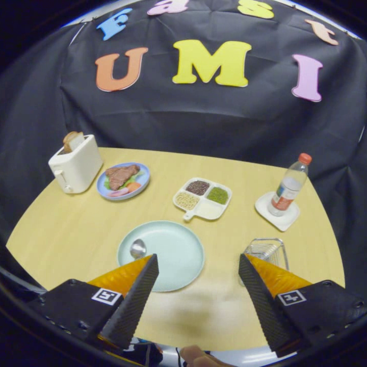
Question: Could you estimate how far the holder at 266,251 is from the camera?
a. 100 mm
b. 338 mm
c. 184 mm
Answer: b

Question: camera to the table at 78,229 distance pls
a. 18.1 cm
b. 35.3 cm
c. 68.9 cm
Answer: b

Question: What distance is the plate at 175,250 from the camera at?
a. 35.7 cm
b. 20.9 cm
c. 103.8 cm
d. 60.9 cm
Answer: a

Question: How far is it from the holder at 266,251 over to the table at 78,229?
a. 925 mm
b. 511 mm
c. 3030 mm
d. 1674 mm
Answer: b

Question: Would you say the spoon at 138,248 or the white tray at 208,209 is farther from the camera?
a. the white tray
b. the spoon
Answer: a

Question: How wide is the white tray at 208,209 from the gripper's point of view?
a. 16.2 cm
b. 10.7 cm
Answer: a

